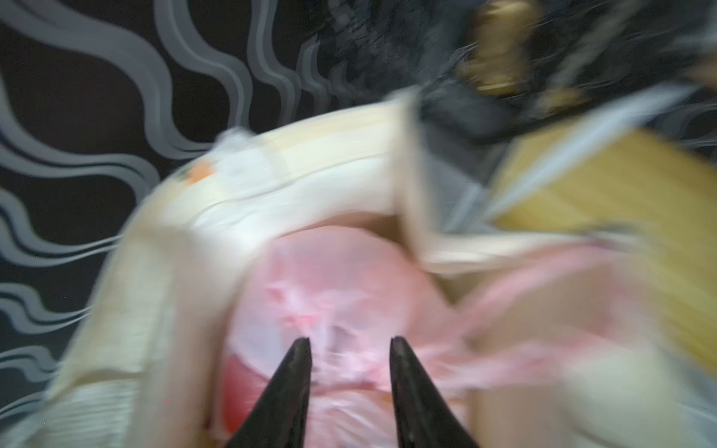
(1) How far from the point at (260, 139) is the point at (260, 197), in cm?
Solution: Close to 3.2 centimeters.
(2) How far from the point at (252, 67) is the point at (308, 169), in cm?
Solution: Close to 8.7 centimeters.
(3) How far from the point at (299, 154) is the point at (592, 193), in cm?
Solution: Close to 29.4 centimeters.
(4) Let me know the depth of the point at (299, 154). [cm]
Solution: Close to 14.0 centimeters.
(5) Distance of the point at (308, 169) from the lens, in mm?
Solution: 144 millimeters, roughly.
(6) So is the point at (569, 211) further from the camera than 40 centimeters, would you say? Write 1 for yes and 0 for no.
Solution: 0
